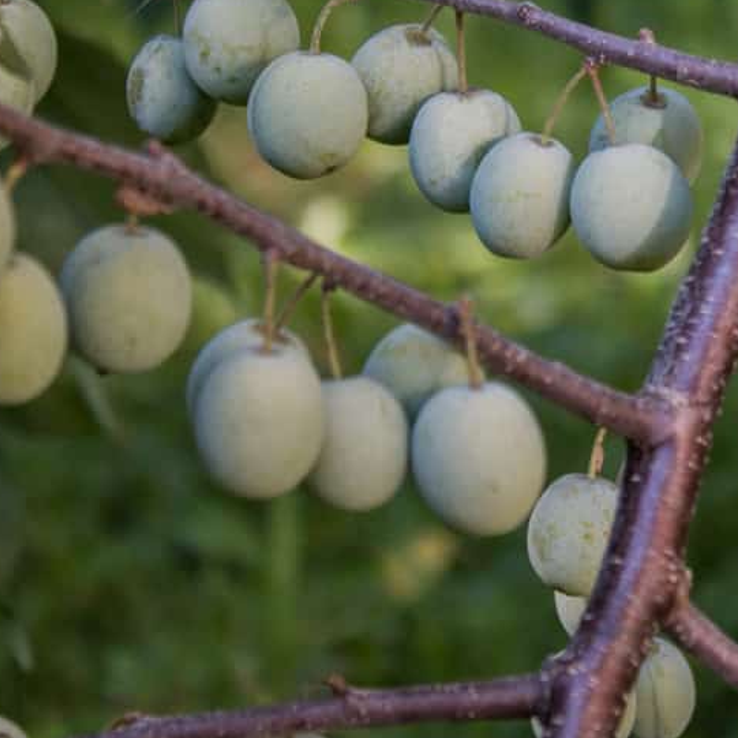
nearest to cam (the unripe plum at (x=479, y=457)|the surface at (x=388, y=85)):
The unripe plum at (x=479, y=457).
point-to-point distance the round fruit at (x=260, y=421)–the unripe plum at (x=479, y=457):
4 cm.
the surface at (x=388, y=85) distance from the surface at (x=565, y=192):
5 cm.
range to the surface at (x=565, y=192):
61 cm.
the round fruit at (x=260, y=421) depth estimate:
53 cm.
